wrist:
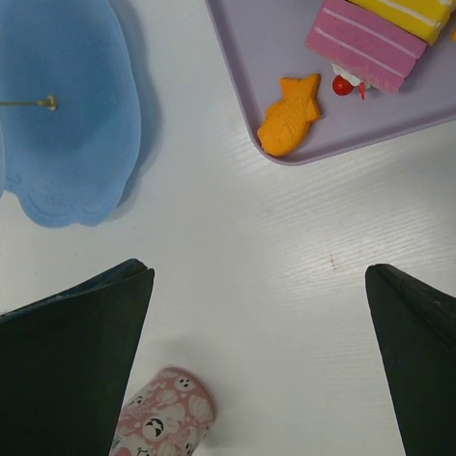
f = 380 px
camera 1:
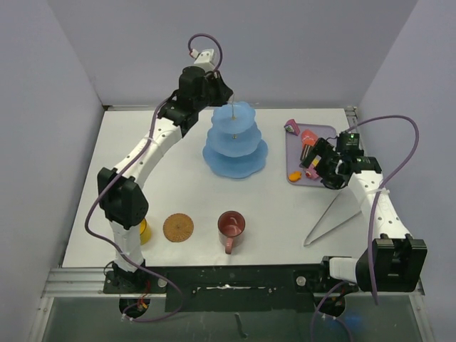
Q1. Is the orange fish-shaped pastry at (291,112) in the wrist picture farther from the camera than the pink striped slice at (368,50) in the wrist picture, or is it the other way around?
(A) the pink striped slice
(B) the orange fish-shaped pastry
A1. B

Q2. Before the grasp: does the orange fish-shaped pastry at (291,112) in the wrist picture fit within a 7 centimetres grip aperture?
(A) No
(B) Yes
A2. B

